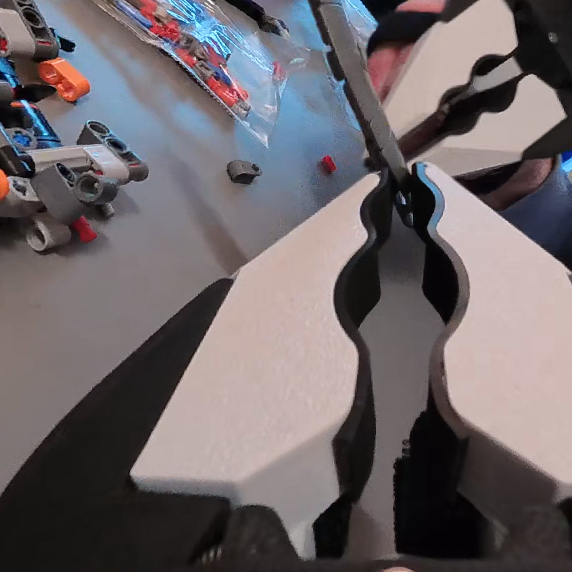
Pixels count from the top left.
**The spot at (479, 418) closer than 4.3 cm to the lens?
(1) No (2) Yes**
1

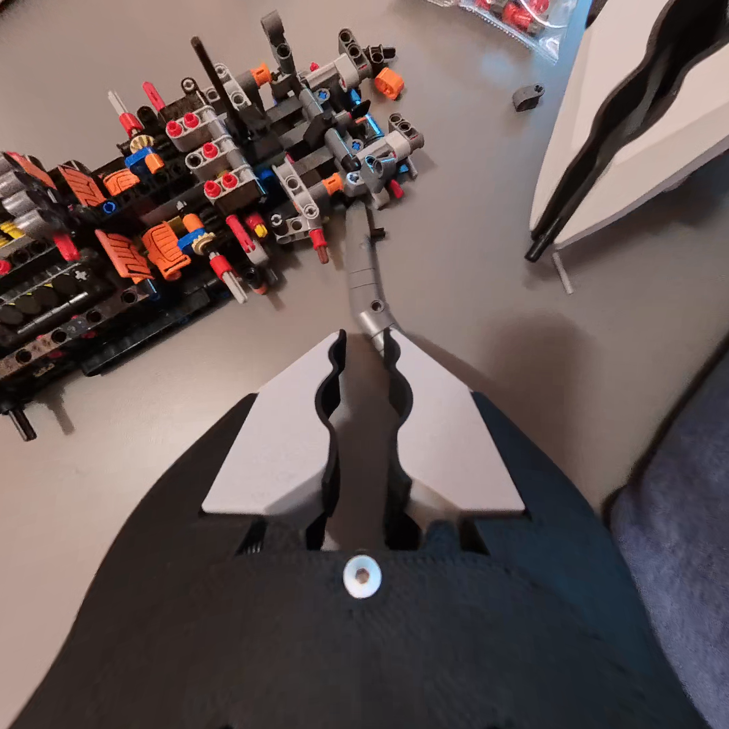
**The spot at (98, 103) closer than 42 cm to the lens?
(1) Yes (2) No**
1

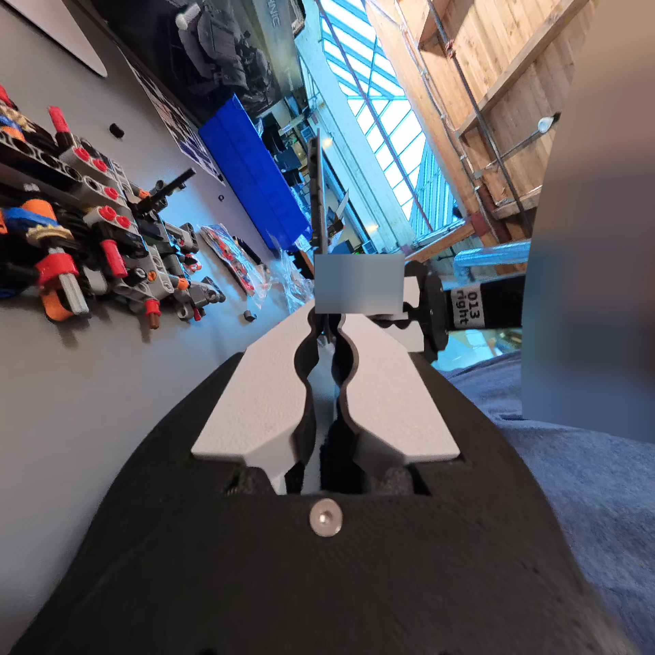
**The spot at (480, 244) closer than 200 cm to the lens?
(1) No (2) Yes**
1

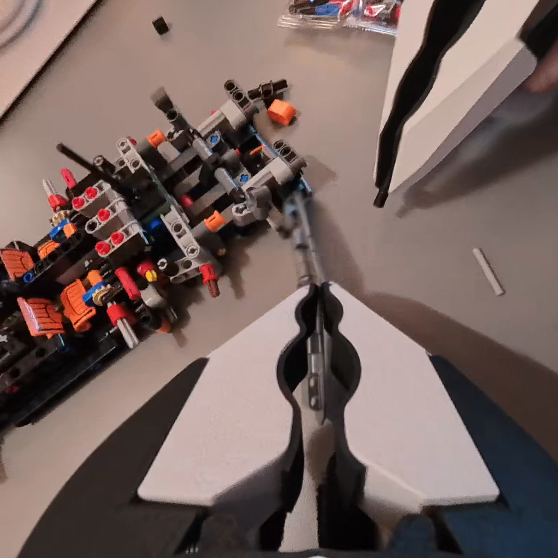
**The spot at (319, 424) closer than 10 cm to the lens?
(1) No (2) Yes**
1

